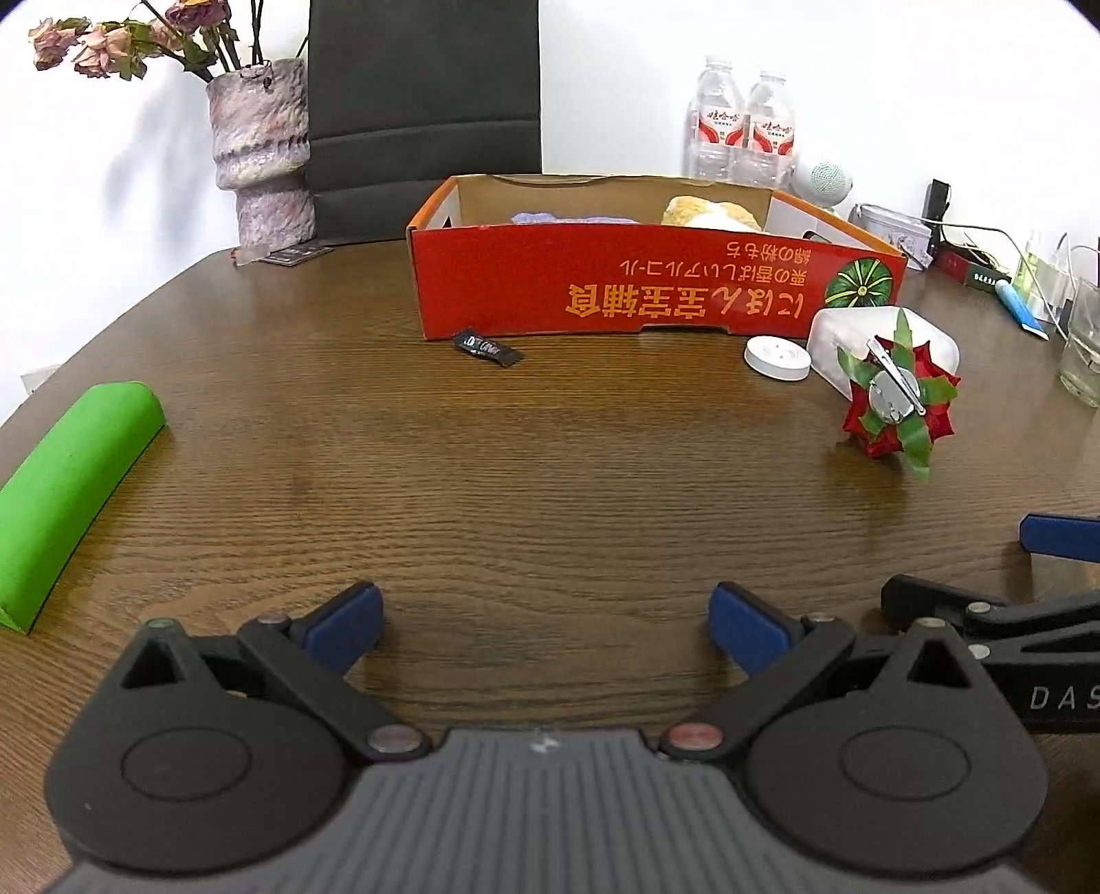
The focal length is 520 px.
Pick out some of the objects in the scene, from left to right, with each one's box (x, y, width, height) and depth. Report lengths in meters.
- stone flower vase: [206, 59, 109, 190], 0.390 m
- small black packet: [258, 246, 75, 21], 0.471 m
- red cardboard box: [407, 175, 498, 164], 0.259 m
- small black packet: [452, 327, 71, 40], 0.278 m
- clear plastic bottle: [684, 55, 61, 127], 0.459 m
- clear plastic bottle: [735, 72, 60, 116], 0.483 m
- white round cap: [745, 336, 66, 45], 0.267 m
- white plastic container: [807, 306, 153, 94], 0.239 m
- red artificial flower: [842, 336, 118, 122], 0.183 m
- white plastic container: [849, 204, 83, 66], 0.497 m

